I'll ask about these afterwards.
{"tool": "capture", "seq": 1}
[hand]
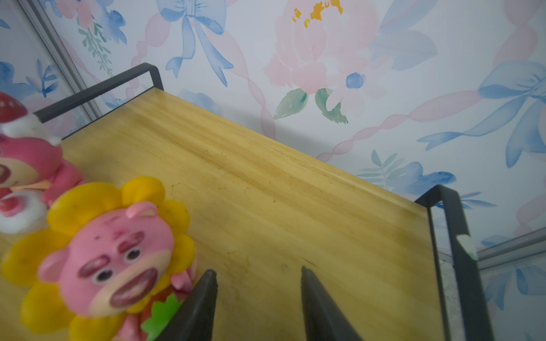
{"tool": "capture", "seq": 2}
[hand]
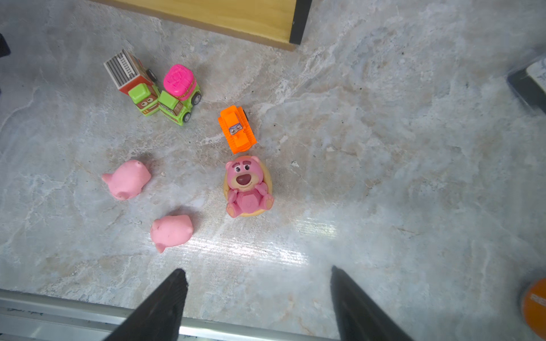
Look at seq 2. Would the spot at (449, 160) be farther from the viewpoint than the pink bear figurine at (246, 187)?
Yes.
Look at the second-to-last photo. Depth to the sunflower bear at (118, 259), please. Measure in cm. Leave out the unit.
6.2
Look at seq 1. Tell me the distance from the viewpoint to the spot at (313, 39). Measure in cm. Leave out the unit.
31.9
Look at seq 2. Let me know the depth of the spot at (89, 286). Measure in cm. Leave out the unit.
22.8
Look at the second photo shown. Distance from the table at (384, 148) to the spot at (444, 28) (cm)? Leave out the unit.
14.0
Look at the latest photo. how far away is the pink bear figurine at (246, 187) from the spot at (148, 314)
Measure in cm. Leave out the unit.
12.6
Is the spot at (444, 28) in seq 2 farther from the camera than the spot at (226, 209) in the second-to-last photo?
Yes.
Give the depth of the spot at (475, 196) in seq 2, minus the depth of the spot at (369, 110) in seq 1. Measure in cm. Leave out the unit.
-14.9
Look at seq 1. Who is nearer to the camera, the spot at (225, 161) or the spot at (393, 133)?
spot at (225, 161)
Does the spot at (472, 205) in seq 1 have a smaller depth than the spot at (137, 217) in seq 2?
No.
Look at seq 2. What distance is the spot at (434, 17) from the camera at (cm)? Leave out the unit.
21.3
